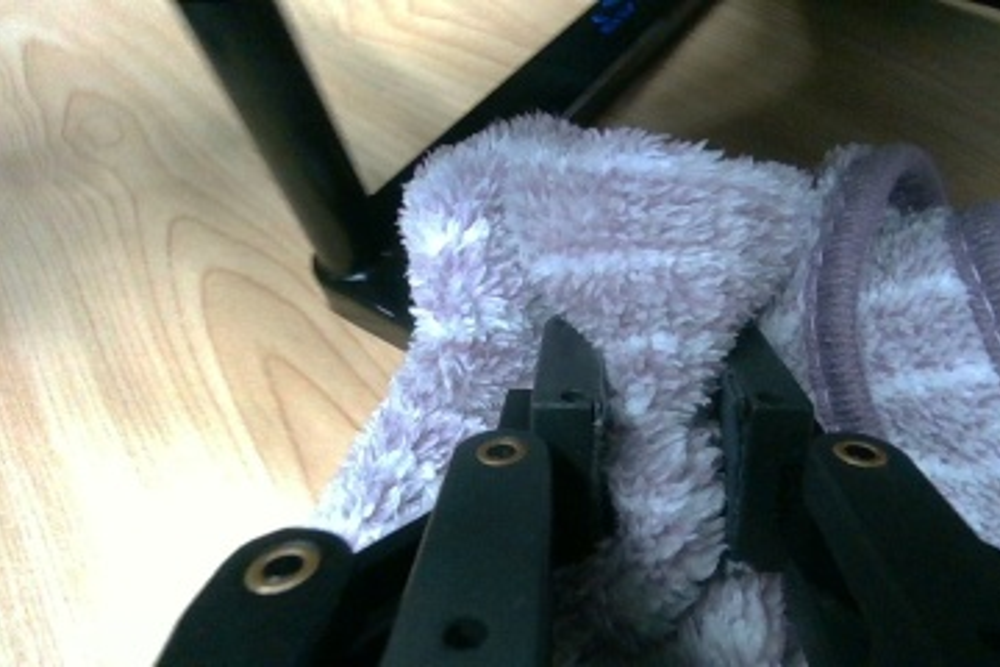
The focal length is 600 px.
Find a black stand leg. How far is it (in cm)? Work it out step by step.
Location: (281, 134)
Opposite edges: (257, 141), (324, 108)
Size in the image = √((324 − 257)² + (141 − 108)²) = 75 px
True size ≈ 1.4 cm
Distance from the camera = focal length × true size / size in the image = 600 × 1.4 / 75 = 11.2 cm
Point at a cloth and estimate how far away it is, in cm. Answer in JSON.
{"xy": [648, 223], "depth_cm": 10.6}
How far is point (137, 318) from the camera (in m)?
0.155
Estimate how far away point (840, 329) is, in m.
0.102
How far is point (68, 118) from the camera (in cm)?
21.2
